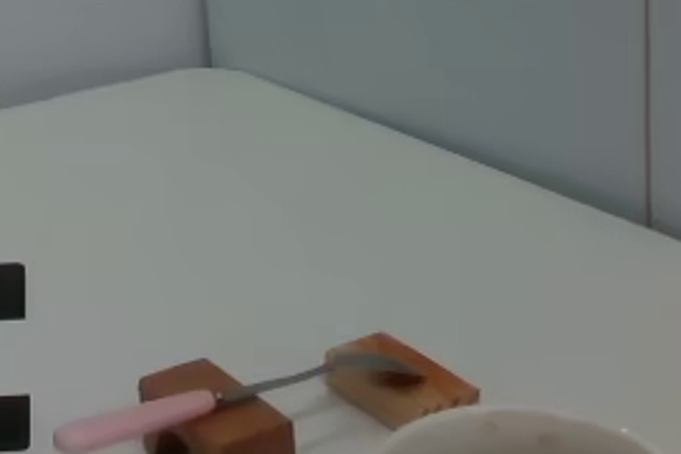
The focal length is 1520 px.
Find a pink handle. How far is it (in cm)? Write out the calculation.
Position in the image: (94, 432)
Endpoints: (54, 444), (216, 398)
Apparent span = sqrt((216 - 54)^2 + (444 - 398)^2) = 168 px
Real span: about 5.8 cm
Depth = focal length * real span / apparent span = 1520 * 5.8 / 168 = 52.5 cm
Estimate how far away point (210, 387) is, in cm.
54.9
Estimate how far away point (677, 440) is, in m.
0.556
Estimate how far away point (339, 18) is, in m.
0.937
